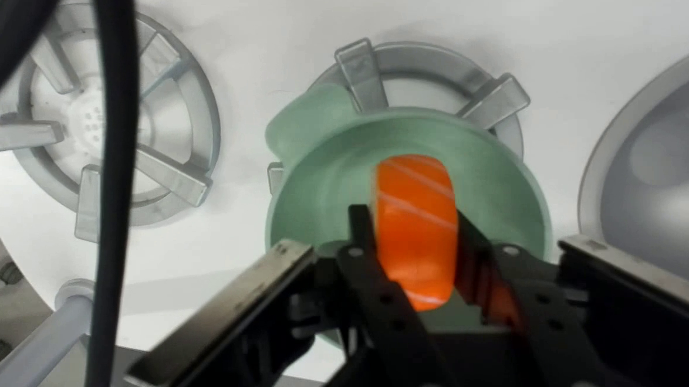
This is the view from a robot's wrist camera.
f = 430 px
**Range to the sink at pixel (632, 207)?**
Around 0.251 m.

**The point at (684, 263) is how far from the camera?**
Approximately 0.266 m.

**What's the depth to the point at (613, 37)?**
About 0.215 m from the camera.

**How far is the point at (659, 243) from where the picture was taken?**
Roughly 0.260 m from the viewpoint.

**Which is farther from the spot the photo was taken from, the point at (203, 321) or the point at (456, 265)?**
The point at (456, 265) is deeper.

